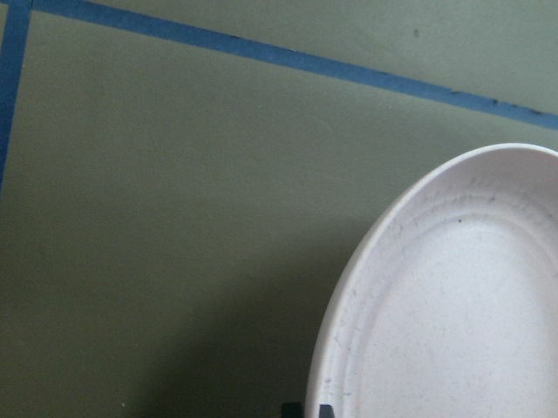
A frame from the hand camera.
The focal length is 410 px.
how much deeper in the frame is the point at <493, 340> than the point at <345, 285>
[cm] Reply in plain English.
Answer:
From the camera, the point at <493, 340> is more distant than the point at <345, 285> by 6.2 cm.
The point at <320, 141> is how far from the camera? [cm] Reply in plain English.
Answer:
The distance between the lens and the point at <320, 141> is 22.6 cm.
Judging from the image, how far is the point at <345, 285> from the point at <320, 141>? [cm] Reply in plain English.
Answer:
The distance separating the point at <345, 285> and the point at <320, 141> is roughly 9.8 cm.
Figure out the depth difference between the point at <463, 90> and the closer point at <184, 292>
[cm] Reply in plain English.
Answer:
The camera's distance to the point at <463, 90> is greater than its distance to the point at <184, 292> by 4.3 cm.
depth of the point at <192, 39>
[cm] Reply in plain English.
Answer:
The point at <192, 39> lies at roughly 20.9 cm from the camera.
